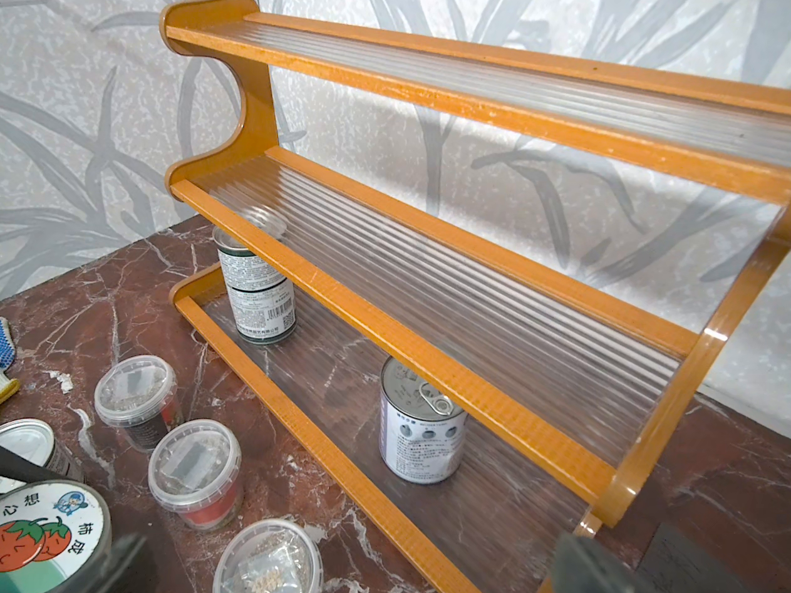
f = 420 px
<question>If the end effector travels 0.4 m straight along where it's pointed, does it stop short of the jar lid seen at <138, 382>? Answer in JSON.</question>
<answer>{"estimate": false}</answer>
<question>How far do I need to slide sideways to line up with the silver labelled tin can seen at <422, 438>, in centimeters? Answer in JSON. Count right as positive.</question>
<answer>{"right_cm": 5.2}</answer>
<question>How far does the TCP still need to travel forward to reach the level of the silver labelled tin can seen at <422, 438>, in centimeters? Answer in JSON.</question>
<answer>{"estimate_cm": 18.8}</answer>
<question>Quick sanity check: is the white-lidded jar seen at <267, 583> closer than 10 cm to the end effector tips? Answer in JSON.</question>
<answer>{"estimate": false}</answer>
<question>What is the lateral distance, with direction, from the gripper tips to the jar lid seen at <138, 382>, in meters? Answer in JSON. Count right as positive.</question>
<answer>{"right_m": -0.205}</answer>
